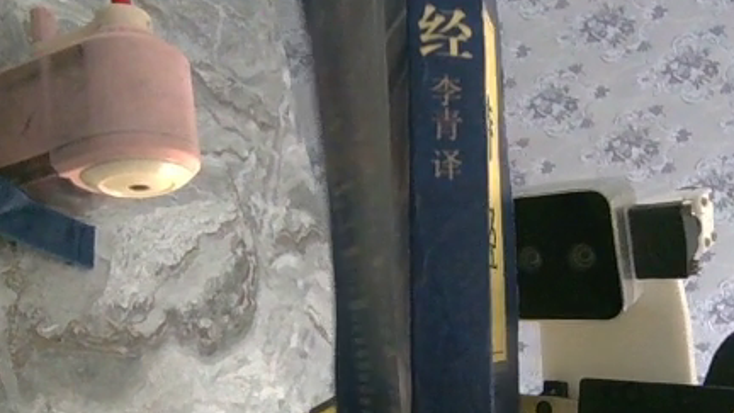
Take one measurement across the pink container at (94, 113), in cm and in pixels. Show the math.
Real size ≈ 8.3 cm
Opposite edges: (94, 17), (94, 192)
Size in pixels = 192 − 17 = 175 px
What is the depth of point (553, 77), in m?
0.64
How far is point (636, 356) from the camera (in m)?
0.21
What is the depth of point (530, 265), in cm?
21.5
